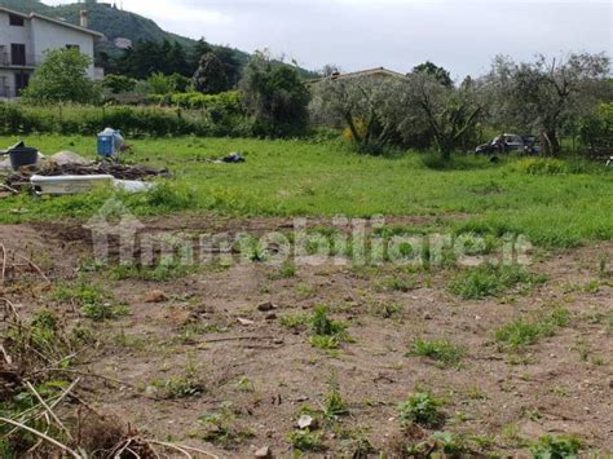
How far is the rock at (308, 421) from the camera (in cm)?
381.1
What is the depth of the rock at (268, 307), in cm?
603.9
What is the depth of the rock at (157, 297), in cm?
625.8
